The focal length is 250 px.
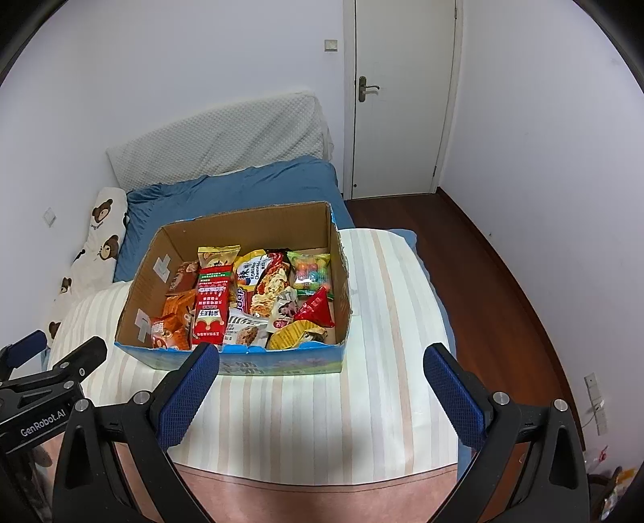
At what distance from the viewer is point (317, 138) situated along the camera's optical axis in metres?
1.470

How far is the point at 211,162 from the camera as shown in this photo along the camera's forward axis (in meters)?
1.417

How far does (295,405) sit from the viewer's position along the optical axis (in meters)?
0.309

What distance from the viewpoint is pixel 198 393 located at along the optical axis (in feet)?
0.281

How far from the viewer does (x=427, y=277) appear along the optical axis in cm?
44.4

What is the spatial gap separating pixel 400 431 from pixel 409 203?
6.559 ft

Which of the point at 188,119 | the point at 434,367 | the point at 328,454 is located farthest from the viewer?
the point at 188,119

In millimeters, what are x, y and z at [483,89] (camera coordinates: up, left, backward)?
(1262, -1120, -1066)

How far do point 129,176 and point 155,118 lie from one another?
456mm

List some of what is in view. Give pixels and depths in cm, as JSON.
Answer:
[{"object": "yellow-white packet", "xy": [252, 272], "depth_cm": 41.3}]

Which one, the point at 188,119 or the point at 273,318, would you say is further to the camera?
the point at 188,119

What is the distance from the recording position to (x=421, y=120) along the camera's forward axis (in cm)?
152.5

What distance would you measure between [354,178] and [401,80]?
89.0 cm

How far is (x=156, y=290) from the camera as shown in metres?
0.390

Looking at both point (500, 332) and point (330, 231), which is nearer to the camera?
point (330, 231)

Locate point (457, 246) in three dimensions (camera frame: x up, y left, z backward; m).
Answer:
(0.195, -1.024, -1.642)

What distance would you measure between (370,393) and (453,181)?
2.065 metres

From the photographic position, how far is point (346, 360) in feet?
1.138
